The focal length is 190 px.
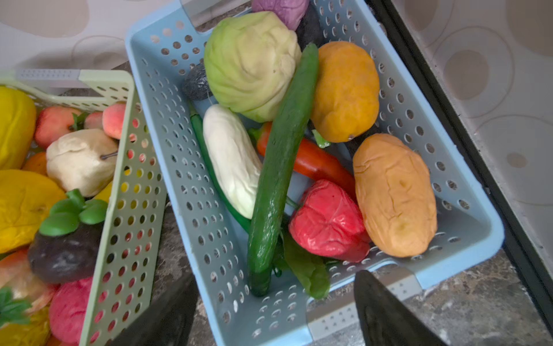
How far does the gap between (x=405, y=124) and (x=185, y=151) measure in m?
0.209

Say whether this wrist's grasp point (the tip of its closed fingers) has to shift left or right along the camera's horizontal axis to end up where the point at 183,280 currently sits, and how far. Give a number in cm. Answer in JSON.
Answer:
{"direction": "left", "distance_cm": 4.0}

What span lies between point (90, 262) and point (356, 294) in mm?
205

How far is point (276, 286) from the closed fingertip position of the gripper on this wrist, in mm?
132

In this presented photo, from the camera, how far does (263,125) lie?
20.9 cm

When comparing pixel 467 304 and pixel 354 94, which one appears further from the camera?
pixel 467 304

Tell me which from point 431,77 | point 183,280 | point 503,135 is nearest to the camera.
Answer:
point 183,280

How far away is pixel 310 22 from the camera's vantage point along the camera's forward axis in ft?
0.676

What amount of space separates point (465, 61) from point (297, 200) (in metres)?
0.264

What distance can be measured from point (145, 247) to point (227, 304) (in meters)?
0.121

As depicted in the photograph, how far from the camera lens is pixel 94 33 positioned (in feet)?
0.865

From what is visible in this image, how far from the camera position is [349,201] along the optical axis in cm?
17.1

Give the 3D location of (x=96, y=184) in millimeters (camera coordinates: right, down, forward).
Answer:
(-193, 13, 207)

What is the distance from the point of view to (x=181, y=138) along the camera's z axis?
20.3 centimetres

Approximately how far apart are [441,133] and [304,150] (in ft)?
0.357

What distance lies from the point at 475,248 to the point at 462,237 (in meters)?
0.012

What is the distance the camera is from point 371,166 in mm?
147

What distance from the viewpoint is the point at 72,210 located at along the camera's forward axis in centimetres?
16.3

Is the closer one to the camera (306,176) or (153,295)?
(306,176)

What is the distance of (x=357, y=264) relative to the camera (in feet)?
0.576

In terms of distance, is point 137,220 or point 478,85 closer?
point 137,220

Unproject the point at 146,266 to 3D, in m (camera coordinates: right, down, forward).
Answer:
(-0.146, 0.101, 0.217)

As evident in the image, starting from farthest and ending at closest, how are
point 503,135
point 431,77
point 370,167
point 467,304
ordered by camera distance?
point 431,77 > point 503,135 > point 467,304 > point 370,167

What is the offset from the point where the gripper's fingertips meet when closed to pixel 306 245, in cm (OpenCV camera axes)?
(2.6, 0.9, 6.9)

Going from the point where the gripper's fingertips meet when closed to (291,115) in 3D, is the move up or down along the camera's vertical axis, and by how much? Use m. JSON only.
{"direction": "up", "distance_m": 0.093}

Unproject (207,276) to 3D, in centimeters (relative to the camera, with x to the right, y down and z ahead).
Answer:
(-5.4, 7.7, 15.2)

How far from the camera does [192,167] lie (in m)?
0.200
